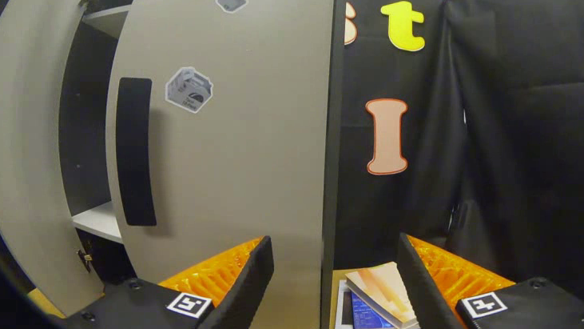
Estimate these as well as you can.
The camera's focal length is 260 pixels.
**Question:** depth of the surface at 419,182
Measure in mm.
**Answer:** 927

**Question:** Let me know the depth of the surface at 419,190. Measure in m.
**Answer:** 0.929

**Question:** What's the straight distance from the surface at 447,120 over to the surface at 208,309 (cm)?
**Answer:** 105.5

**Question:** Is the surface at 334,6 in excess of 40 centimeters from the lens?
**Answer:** No

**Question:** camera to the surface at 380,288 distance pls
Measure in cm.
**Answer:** 58.2

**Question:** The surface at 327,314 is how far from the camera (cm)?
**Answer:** 41.3

